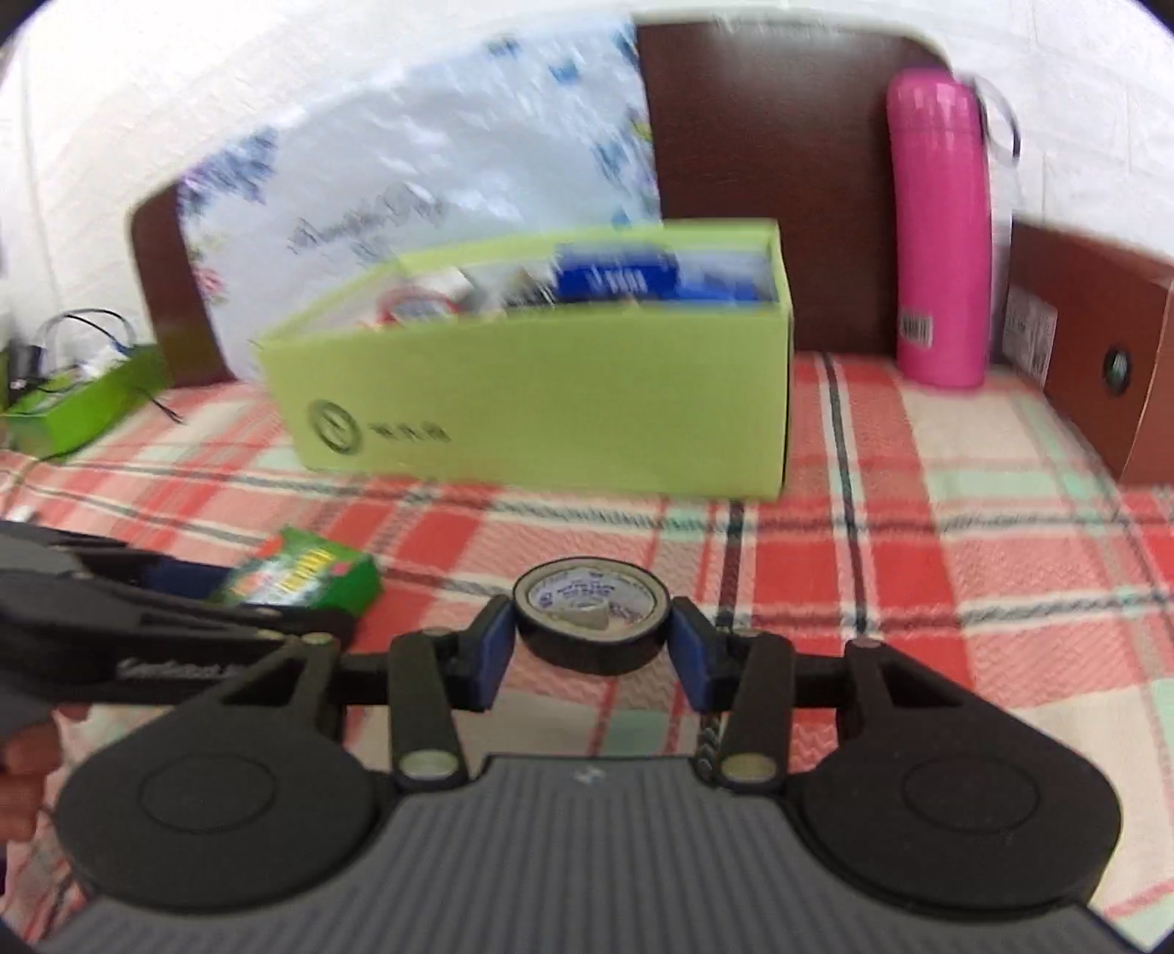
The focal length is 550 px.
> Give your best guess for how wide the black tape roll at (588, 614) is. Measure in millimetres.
It measures about 36 mm.
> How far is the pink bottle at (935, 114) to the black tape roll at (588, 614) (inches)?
12.6 in
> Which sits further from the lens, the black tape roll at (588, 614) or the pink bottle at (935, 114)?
The pink bottle, by depth.
